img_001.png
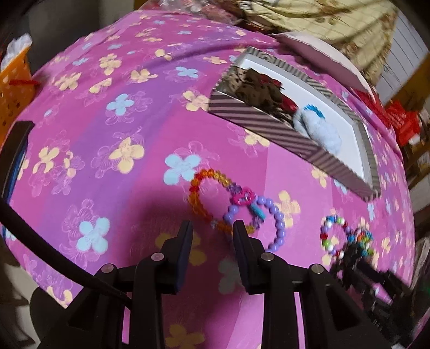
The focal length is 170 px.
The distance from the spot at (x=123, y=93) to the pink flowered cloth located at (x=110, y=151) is 99 mm.
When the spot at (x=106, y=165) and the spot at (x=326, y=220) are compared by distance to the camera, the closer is the spot at (x=106, y=165).
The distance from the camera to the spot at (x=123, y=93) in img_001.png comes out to 194 mm.
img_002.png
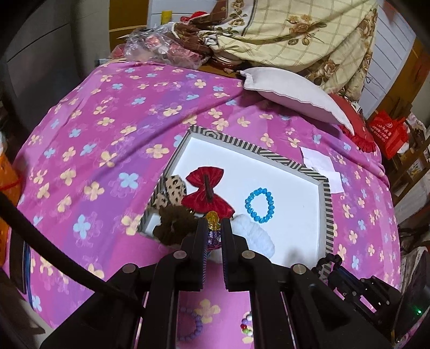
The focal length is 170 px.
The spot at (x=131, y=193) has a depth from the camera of 262 mm.
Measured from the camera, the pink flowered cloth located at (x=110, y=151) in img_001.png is 156 mm away.
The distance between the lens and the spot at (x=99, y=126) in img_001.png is 165 mm.
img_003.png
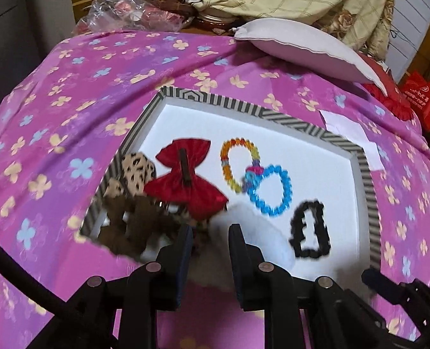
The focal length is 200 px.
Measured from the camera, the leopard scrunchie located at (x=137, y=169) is 194 mm away.
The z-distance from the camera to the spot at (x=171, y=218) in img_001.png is 144 mm.
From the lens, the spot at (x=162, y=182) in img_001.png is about 156 mm away.
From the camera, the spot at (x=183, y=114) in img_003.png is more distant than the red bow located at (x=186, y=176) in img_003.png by 83 mm.
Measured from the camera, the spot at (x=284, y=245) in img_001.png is 155 mm away.
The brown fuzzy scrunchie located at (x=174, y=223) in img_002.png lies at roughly 202 mm from the camera.
